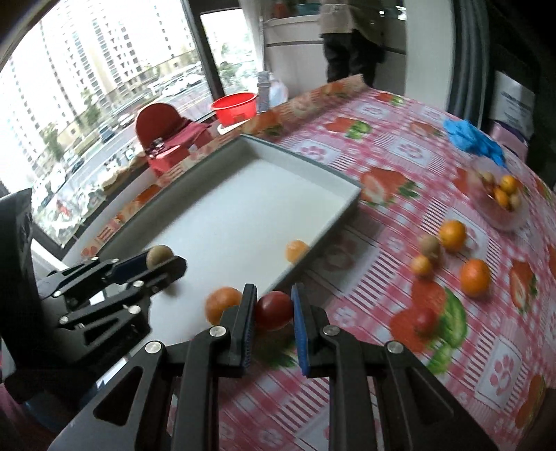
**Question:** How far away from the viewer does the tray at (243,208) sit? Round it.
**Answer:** Close to 26 centimeters.

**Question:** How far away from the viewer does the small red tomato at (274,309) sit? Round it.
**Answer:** Close to 10 centimeters.

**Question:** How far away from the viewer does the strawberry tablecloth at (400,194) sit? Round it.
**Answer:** Close to 23 centimeters.

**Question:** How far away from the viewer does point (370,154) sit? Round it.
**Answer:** Close to 29 centimeters.

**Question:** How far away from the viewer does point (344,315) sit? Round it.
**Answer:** Close to 17 centimeters.

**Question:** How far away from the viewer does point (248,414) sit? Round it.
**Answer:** Close to 13 centimeters.

